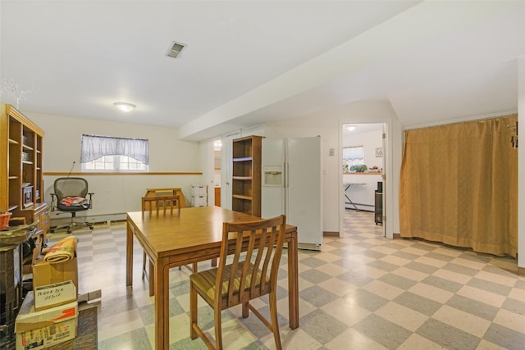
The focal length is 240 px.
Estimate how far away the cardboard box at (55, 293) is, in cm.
160.7
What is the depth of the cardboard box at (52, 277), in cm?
163.5
